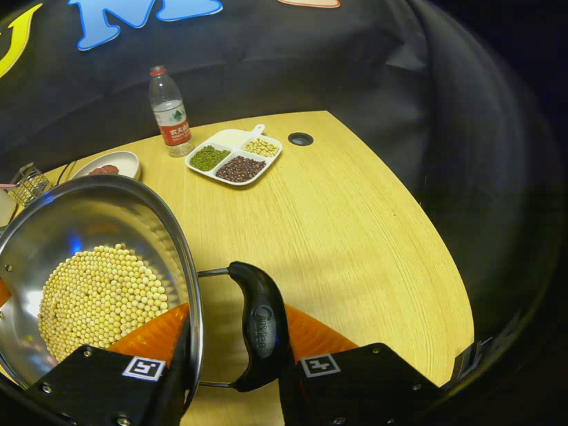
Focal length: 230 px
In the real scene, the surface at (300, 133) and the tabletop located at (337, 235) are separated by 0.290 m, point to point.
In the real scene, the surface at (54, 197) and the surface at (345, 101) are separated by 0.657 m, point to point.
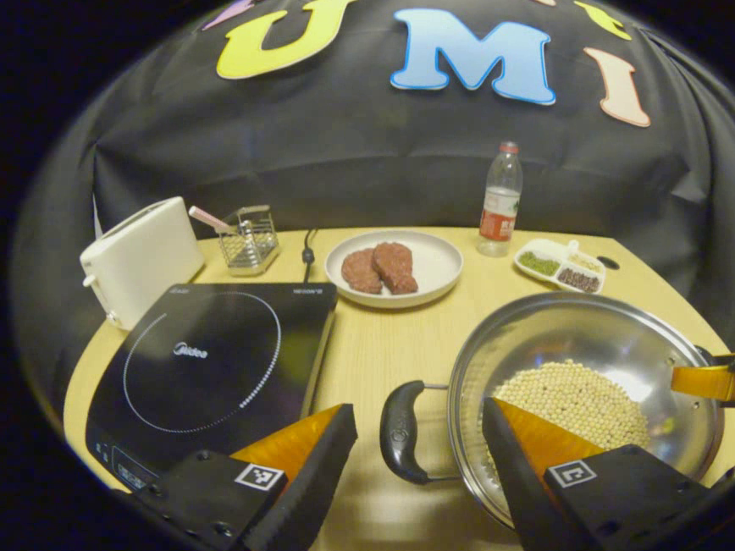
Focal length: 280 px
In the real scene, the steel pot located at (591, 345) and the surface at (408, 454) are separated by 0.228 m, point to point.
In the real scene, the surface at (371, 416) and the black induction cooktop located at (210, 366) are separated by 0.156 m, point to point.
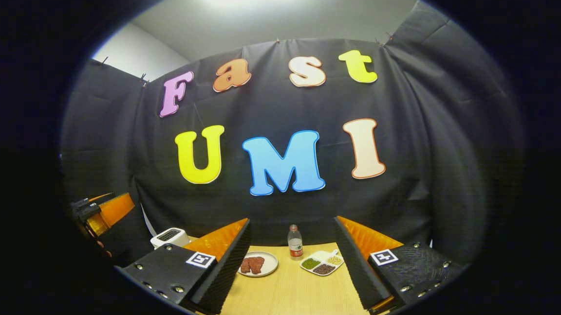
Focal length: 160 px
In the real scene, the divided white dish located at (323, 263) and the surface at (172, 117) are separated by 1.137 m, point to point.
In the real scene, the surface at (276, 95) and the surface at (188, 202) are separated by 0.772 m, point to point.
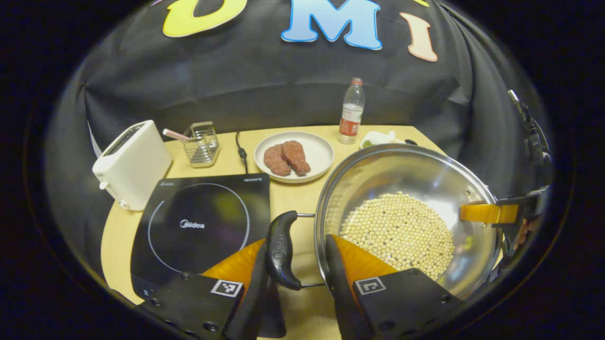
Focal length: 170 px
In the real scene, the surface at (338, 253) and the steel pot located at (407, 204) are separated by 0.189 m, point to point.
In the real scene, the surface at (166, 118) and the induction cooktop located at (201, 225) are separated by 0.519 m, point to point.
